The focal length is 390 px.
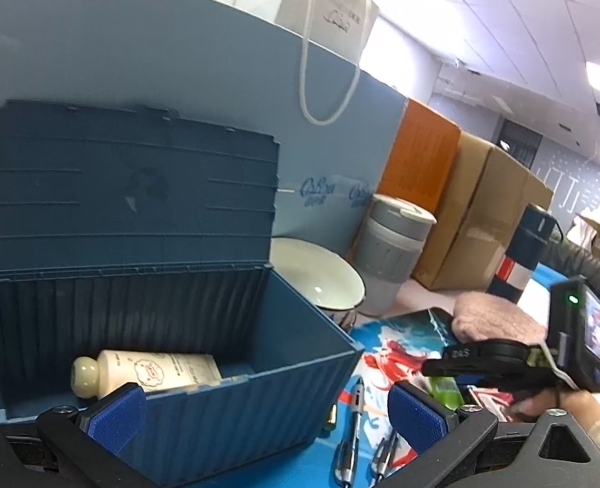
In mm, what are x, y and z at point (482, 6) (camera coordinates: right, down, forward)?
(1845, -2422, 3113)

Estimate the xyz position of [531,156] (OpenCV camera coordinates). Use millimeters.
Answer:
(4053, -1636, 5949)

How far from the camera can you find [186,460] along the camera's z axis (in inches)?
7.34

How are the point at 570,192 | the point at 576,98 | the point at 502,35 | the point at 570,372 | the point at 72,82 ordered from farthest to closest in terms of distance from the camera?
the point at 570,192, the point at 576,98, the point at 502,35, the point at 570,372, the point at 72,82

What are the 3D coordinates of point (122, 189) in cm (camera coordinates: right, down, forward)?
(-10.8, -3.5, 22.4)

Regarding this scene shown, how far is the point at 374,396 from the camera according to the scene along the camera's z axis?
350 millimetres

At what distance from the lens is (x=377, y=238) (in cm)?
47.0

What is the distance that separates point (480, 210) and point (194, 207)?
547 millimetres

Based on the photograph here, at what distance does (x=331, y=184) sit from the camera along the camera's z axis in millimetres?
418

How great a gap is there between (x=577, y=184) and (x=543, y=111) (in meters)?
1.34

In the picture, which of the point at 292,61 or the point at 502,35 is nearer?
the point at 292,61

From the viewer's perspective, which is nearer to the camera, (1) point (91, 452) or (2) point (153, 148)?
(1) point (91, 452)

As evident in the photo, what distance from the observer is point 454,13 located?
3.64 m

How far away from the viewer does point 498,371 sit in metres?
0.27

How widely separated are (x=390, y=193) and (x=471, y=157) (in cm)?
17.7

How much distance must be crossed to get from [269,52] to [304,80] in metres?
0.05

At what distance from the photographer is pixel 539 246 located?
60.0cm

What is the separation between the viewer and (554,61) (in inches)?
134.21

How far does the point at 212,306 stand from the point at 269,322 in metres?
0.05

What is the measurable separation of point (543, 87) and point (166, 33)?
19.503ft

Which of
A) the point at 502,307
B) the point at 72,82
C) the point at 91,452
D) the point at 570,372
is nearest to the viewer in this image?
the point at 91,452

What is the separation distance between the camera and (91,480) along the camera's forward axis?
5.8 cm

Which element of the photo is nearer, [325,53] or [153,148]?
[153,148]
